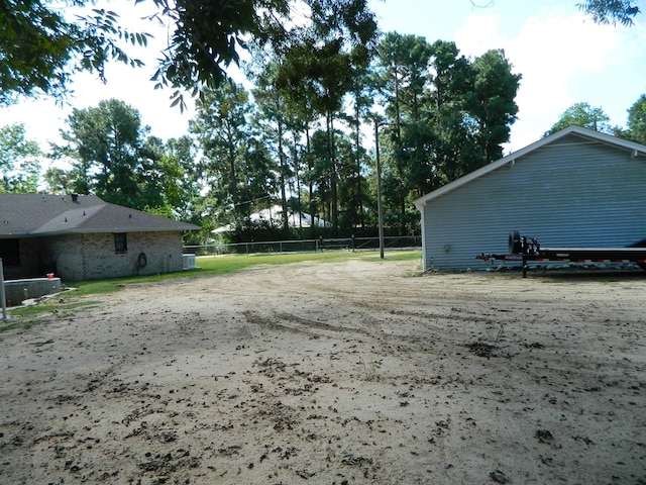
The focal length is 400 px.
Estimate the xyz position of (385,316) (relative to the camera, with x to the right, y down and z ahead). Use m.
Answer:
(1.22, 1.46, 7.84)

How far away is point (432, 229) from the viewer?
52.4ft

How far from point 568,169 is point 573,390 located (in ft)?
43.3

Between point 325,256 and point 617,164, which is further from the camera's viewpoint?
point 325,256

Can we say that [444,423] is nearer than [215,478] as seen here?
No

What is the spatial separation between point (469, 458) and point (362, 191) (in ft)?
150

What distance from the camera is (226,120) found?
4916cm

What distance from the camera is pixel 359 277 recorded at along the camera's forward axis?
49.8 ft

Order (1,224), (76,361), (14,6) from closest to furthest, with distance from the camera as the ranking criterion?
(14,6), (76,361), (1,224)

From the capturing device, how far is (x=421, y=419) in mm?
3453

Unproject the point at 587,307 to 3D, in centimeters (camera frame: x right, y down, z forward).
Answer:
(521, 128, 783)

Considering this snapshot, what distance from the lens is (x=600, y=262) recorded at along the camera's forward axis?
11.7 meters

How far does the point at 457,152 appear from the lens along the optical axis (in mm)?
39375

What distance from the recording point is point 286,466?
284cm

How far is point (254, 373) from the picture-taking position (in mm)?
4844

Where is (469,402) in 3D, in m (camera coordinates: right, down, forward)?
(1.38, 1.51, 3.75)

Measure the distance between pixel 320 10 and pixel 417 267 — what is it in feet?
42.4

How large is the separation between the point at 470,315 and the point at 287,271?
12.5m

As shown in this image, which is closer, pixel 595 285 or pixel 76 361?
pixel 76 361

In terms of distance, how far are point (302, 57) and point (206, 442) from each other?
6.42 m

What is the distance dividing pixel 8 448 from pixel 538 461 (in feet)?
13.5

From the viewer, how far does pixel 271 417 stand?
3623mm

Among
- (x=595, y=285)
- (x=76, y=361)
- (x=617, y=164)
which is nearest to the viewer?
(x=76, y=361)
